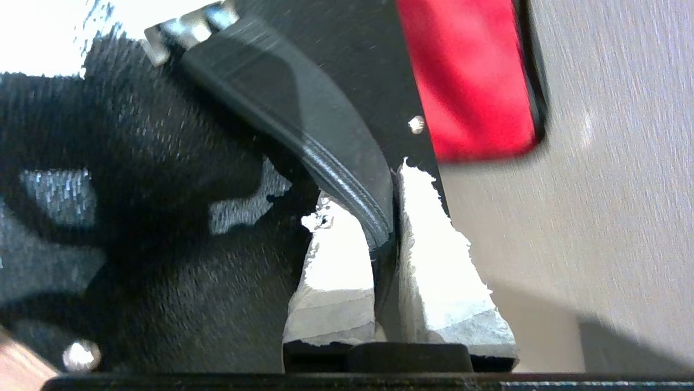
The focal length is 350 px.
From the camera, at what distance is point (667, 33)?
0.173 meters

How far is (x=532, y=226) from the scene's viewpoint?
0.319m

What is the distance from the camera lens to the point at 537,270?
13.69 inches

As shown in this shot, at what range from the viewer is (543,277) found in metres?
0.346

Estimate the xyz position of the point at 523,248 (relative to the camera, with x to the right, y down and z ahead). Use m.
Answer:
(0.172, 0.050, 0.346)

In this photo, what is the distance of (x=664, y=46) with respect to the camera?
0.580ft

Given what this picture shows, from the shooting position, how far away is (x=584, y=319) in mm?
335

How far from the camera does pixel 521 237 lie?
33.8 cm

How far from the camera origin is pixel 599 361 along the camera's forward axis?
0.347 m

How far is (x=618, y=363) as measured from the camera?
1.085 ft

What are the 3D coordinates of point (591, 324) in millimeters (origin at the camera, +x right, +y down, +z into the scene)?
(230, 120, 331)
